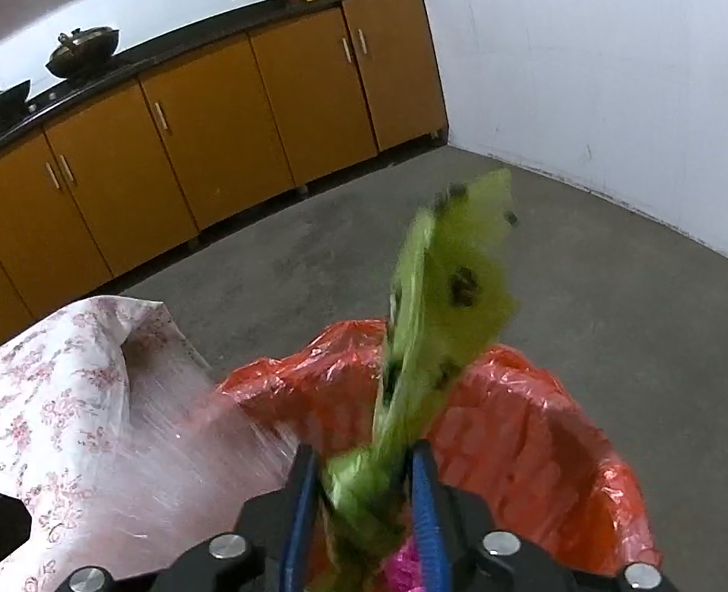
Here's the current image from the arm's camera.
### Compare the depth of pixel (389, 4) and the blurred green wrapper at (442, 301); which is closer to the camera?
blurred green wrapper at (442, 301)

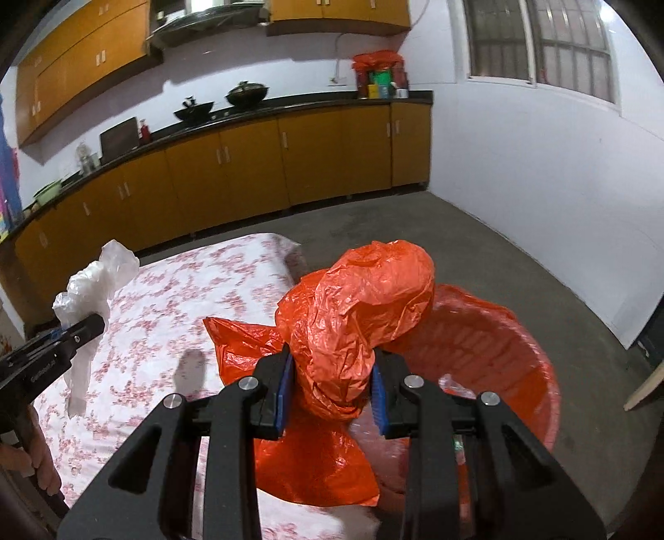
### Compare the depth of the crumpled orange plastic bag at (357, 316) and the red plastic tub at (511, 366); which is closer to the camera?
crumpled orange plastic bag

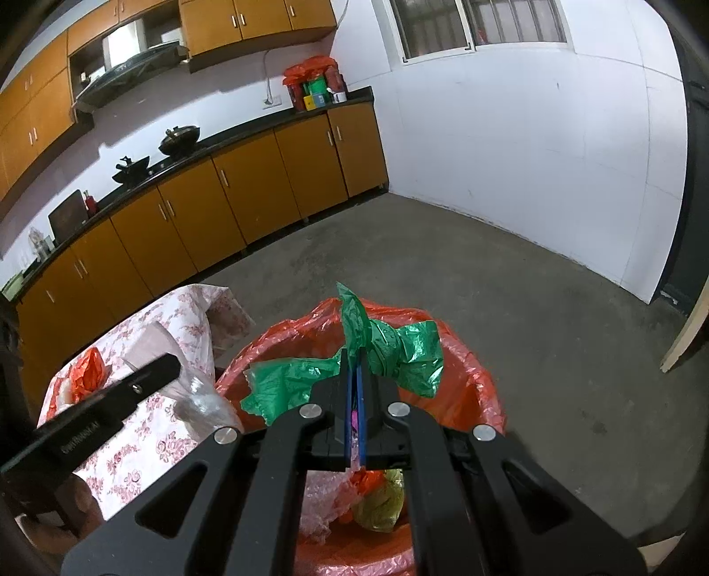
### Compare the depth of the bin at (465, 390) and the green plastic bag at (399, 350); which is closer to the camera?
green plastic bag

